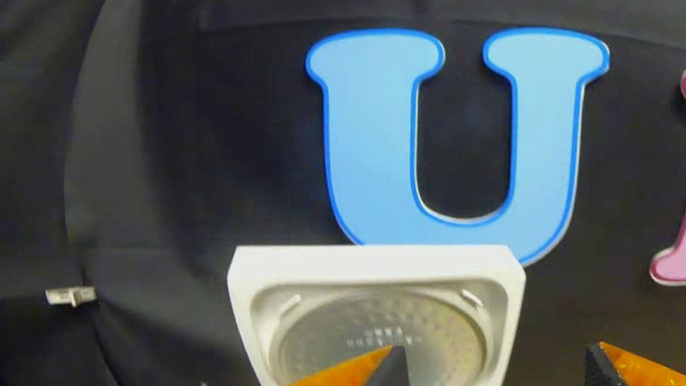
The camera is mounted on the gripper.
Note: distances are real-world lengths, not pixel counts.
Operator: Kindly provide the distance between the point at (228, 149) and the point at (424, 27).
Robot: About 0.311 metres.
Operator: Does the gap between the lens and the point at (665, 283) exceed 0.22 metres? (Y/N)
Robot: Y.
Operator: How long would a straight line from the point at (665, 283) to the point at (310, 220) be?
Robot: About 0.453 metres.
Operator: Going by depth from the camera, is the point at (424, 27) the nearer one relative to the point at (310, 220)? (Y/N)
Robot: Y.
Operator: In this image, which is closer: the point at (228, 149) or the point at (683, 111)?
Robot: The point at (683, 111).
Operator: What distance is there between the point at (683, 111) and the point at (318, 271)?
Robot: About 0.389 metres.
